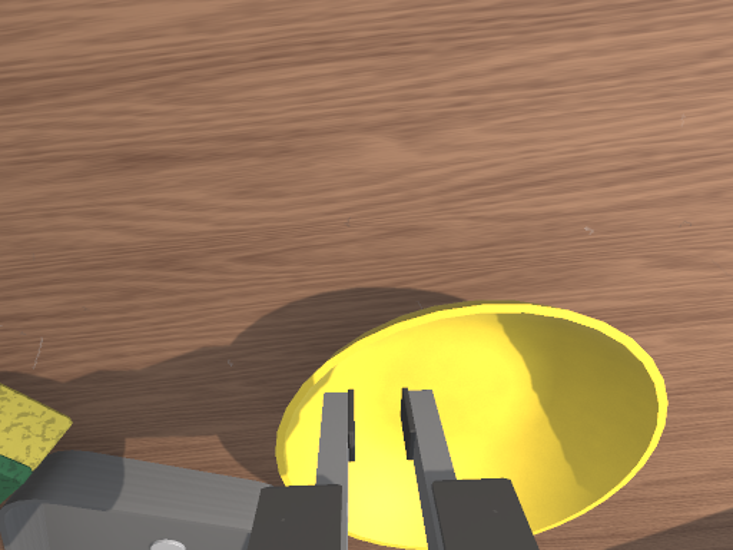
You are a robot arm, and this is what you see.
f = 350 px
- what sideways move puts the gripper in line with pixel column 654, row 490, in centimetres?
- 18.0 centimetres right.
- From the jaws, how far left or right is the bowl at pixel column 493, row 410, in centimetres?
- 6.1 centimetres right.
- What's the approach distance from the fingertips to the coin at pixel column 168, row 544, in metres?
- About 0.050 metres.
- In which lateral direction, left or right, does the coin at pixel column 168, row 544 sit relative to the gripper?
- Left.
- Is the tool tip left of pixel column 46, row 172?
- No.
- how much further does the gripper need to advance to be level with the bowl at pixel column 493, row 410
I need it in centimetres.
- About 4.5 centimetres.
